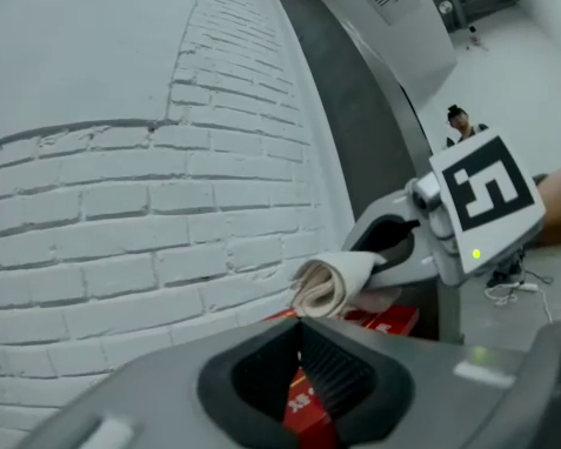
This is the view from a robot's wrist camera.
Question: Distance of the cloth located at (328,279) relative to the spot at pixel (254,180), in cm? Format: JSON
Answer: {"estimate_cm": 29.8}

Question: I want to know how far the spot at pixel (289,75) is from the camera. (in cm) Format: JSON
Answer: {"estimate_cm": 53.1}

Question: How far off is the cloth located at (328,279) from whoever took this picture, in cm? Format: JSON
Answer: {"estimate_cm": 14.9}

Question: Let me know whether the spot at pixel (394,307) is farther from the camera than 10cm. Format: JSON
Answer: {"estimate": true}

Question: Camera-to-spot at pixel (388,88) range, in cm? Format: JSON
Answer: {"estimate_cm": 40.7}

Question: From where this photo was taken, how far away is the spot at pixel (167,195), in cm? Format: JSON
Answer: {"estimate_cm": 28.9}

